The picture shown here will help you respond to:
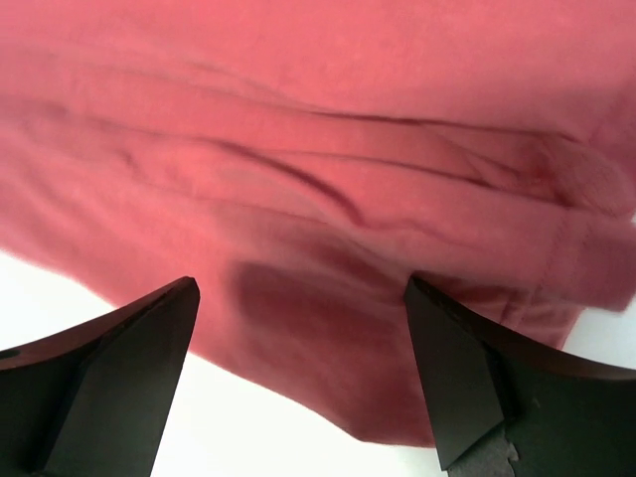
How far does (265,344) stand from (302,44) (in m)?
0.12

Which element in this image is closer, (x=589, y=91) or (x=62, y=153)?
(x=589, y=91)

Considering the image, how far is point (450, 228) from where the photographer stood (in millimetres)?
126

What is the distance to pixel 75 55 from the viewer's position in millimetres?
181

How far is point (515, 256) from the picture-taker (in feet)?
0.40

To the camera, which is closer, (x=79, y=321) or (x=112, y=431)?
(x=112, y=431)

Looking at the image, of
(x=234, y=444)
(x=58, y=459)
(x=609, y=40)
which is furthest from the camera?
(x=234, y=444)

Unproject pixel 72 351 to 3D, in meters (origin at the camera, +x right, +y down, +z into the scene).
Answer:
(-0.049, 0.022, 0.075)

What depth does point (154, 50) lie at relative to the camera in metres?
0.16

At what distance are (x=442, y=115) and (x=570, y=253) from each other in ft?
0.19

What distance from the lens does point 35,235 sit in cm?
21.8

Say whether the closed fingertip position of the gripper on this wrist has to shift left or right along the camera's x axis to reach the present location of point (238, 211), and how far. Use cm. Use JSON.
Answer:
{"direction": "left", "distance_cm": 2.8}

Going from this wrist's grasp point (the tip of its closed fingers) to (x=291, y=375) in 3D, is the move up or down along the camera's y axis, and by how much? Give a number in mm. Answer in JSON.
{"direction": "down", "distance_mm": 44}

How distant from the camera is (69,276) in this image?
21.8cm

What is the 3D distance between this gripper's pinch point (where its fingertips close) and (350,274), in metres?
0.02

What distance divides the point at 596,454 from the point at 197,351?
0.17m

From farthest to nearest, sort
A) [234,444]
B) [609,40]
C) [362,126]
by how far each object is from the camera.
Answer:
[234,444], [362,126], [609,40]

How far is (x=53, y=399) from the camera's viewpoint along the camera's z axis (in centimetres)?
6.7

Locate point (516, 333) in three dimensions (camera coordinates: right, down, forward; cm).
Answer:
(4.7, 2.2, 9.1)

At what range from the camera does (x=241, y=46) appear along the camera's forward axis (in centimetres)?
14.6

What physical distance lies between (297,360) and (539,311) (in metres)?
0.10

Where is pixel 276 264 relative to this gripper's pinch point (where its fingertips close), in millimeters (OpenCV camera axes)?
(-11, -7, 13)

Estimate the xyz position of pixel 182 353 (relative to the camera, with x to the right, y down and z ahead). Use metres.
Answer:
(-0.047, 0.038, 0.132)

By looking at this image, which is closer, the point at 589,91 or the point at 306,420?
the point at 589,91

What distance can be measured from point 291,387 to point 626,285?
5.35 inches

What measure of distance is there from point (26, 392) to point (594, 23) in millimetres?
153

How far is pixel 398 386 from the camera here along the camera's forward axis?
5.95 inches
